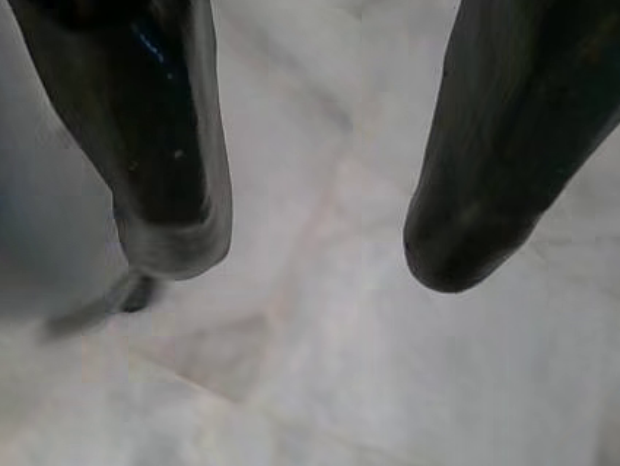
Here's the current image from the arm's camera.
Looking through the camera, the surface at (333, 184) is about 70.9 centimetres away.
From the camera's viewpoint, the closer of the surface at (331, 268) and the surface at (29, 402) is the surface at (29, 402).
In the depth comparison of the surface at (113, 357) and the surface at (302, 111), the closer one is the surface at (113, 357).
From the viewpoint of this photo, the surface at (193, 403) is 60.5 centimetres away.
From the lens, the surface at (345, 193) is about 70.8 centimetres away.
